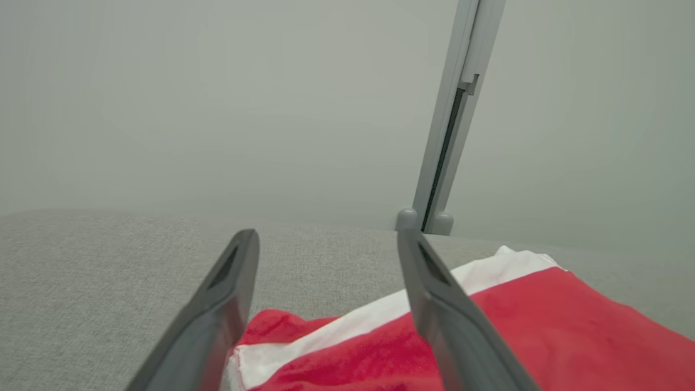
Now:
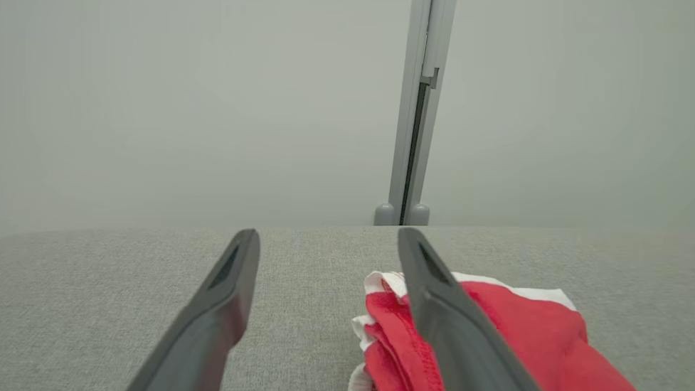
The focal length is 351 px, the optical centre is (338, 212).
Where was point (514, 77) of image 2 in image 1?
[555, 90]
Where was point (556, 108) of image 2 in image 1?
[596, 126]
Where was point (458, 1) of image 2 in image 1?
[505, 7]
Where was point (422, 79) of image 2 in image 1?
[460, 84]
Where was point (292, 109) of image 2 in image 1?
[324, 105]
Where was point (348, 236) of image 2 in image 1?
[376, 241]
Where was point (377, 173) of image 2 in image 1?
[403, 177]
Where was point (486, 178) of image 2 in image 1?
[515, 192]
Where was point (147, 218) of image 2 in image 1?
[170, 202]
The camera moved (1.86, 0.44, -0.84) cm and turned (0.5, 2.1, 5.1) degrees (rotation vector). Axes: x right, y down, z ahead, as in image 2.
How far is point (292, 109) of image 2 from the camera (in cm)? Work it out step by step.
Match in image 1: (324, 105)
Lens distortion: small
Corrected for the turn = (324, 105) rotated by (-0.5, -2.1, -5.1) degrees = (302, 110)
Disparity in x = 302 - 292 = 10 px
Pixels from centre = 302 - 338 = -36 px
Depth = (focal length * move right - pixels from centre * move ahead) / disparity = (351 * 1.86 - (-36) * (-0.84)) / 10 = (652.86 - 30.24) / 10 = 622.62 / 10 = 62.3 cm
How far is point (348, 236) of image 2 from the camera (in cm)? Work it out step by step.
Match in image 1: (376, 241)
Lens distortion: small
Corrected for the turn = (376, 241) rotated by (-0.5, -2.1, -5.1) degrees = (366, 241)
Disparity in x = 366 - 348 = 18 px
Pixels from centre = 366 - 338 = 28 px
Depth = (focal length * move right - pixels from centre * move ahead) / disparity = (351 * 1.86 - 28 * (-0.84)) / 18 = (652.86 - (-23.52)) / 18 = 676.38 / 18 = 37.6 cm
